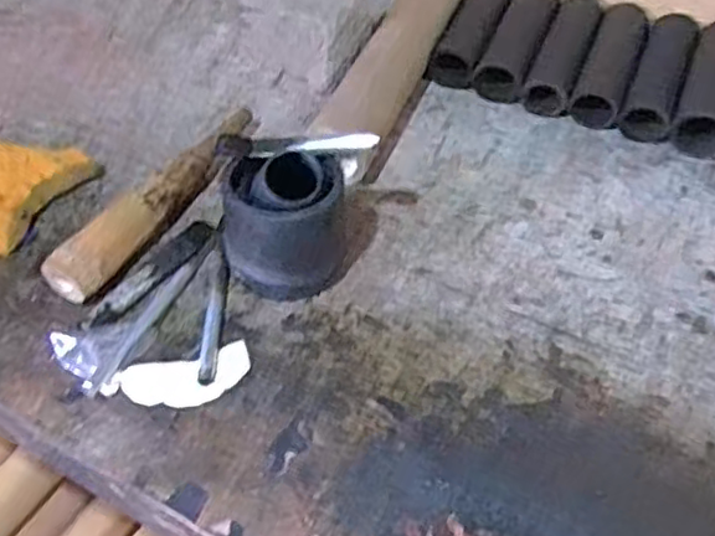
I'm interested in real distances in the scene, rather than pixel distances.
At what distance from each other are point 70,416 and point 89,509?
494 mm

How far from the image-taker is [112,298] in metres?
0.65

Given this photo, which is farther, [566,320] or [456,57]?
[456,57]

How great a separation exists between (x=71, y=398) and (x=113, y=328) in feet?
0.22

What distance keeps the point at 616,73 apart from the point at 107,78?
587 millimetres

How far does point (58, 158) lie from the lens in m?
0.77

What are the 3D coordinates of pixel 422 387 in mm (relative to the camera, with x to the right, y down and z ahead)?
(51, 95, 627)

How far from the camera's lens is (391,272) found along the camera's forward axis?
70.4 cm

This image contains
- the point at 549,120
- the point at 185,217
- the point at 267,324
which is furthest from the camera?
the point at 549,120

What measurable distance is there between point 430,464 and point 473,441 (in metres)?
0.04

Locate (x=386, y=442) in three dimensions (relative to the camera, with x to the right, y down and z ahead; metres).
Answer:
(0.021, 0.131, 0.593)

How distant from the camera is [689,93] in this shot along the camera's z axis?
824 millimetres

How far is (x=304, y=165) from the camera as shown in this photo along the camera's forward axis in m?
0.62

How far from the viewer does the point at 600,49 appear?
0.86 metres

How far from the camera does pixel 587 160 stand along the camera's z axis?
811 millimetres

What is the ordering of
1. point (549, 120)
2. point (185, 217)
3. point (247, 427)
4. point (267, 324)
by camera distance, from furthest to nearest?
1. point (549, 120)
2. point (185, 217)
3. point (267, 324)
4. point (247, 427)

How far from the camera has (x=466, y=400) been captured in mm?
622

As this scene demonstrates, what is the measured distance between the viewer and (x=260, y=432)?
595mm

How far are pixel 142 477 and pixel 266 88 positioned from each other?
0.49 meters

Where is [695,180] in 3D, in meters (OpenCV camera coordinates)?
(0.336, -0.089, 0.789)

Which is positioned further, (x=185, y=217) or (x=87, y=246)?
(x=185, y=217)

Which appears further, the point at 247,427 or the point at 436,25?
the point at 436,25

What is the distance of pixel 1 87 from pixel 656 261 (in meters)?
0.75
